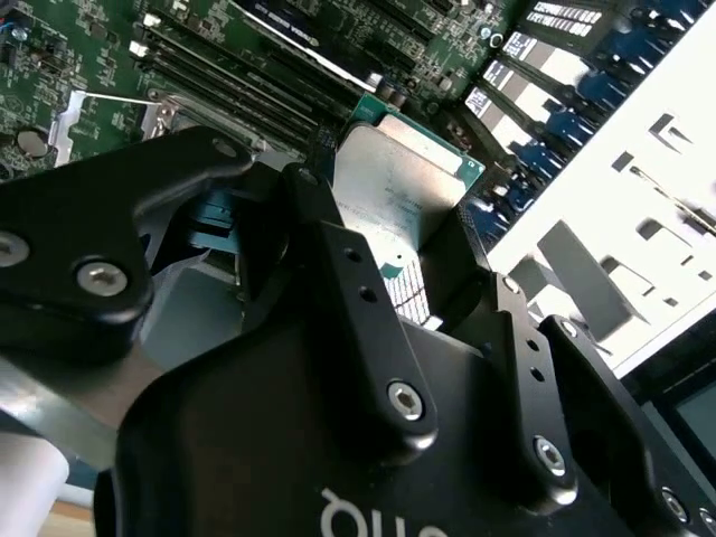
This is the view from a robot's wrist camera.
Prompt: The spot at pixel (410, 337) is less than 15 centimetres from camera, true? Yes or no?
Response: yes

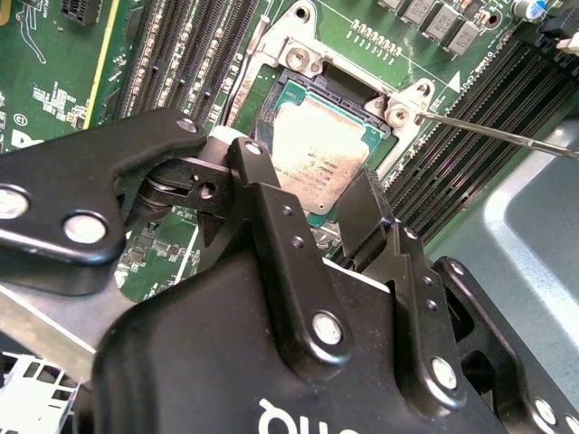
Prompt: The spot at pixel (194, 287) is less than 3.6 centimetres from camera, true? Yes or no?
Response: no

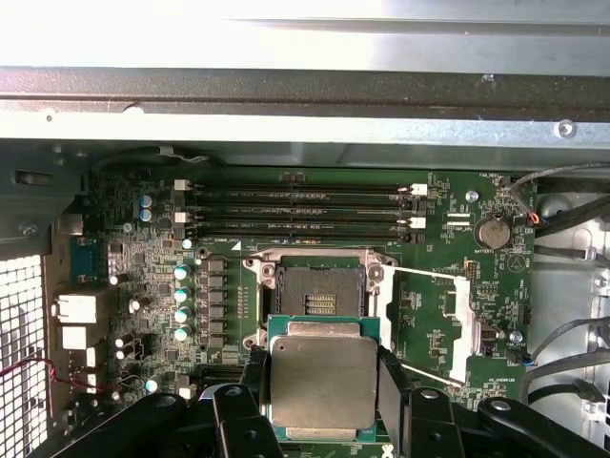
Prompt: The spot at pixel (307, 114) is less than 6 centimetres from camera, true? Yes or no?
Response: no

